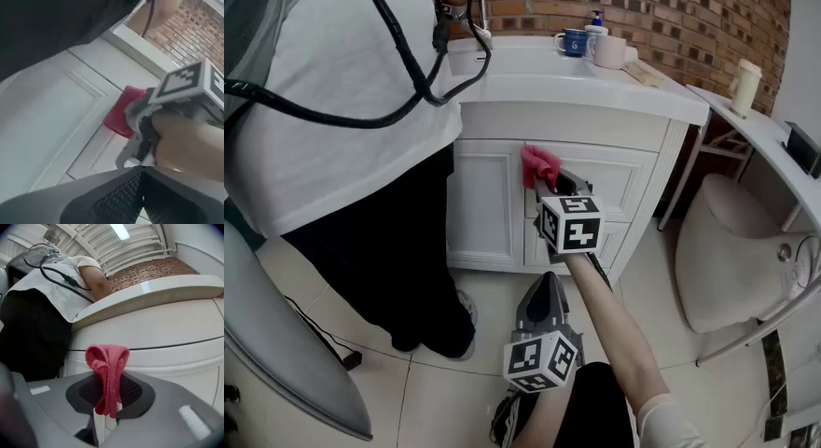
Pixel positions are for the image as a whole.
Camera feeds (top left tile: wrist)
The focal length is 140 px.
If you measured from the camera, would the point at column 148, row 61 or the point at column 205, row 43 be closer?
The point at column 148, row 61
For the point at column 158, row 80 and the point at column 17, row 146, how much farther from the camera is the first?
Roughly 6.8cm
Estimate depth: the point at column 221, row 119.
Roughly 11.7cm
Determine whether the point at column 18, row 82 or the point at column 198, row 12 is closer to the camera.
The point at column 18, row 82
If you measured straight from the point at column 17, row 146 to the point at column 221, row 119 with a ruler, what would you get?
Roughly 37.1cm
